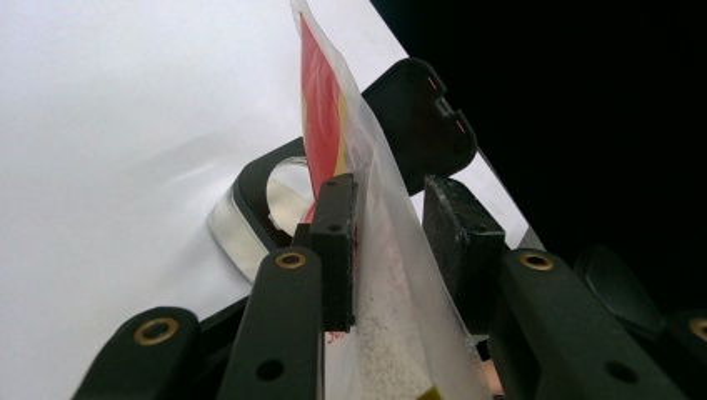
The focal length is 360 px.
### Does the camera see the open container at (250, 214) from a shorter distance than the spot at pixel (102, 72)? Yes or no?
yes

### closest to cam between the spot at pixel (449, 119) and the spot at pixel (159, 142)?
the spot at pixel (449, 119)

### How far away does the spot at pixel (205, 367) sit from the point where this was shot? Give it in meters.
approximately 0.064m

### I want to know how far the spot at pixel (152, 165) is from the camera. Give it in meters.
approximately 0.258m

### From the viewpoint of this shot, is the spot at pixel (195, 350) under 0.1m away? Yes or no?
yes

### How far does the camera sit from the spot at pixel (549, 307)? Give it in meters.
approximately 0.063m

